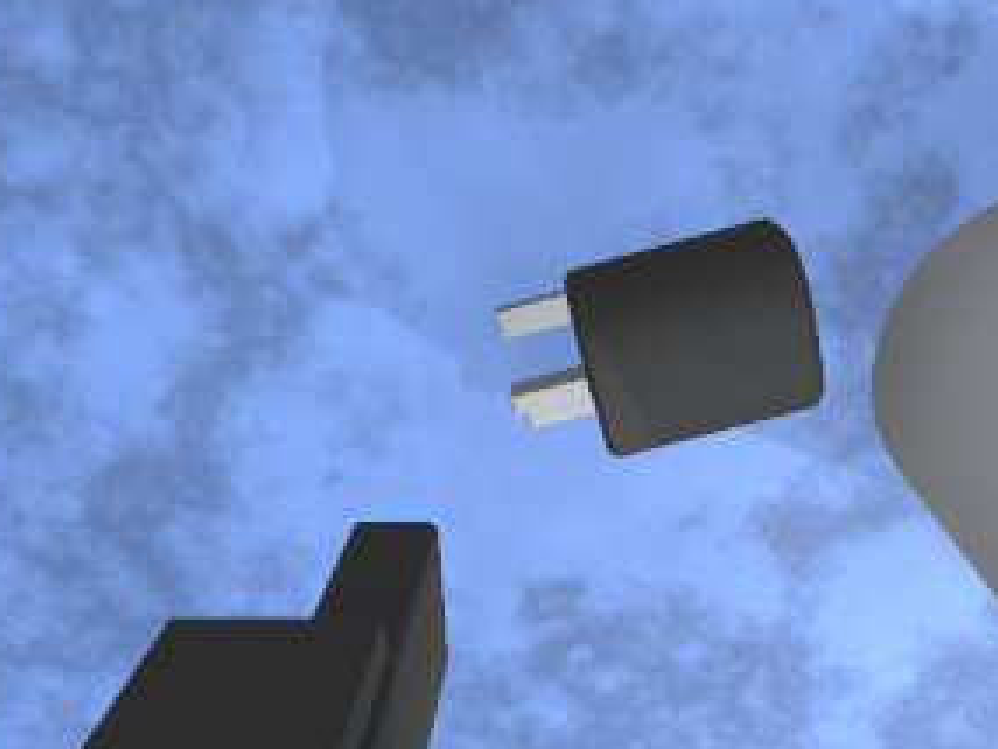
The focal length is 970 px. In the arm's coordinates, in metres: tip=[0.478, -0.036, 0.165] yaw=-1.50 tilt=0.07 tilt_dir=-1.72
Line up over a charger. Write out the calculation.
Charger: pixel (677, 341)
Spot straight below the gripper: (695, 388)
Gap right in the image ≈ -0.004 m
Gap up in the image ≈ 0.009 m
Image right, in the arm's axes = (cos(yaw), sin(yaw)) = (cos(-1.50), sin(-1.50)) = (0.071, -0.997)
Image up, in the arm's axes = (-sin(yaw), cos(yaw)) = (0.997, 0.071)
Move = gap right × image right + gap up × image up = -0.004 × (0.071, -0.997) + 0.009 × (0.997, 0.071) = (0.009, 0.005) m
Goal = tip + move = (0.478, -0.036) + (0.009, 0.005) = (0.487, -0.031) m
Distance to move = √(0.009² + 0.005²) = 0.010 m
Already lined up (within 0.02 m)? 0.010 < 0.02, so yes
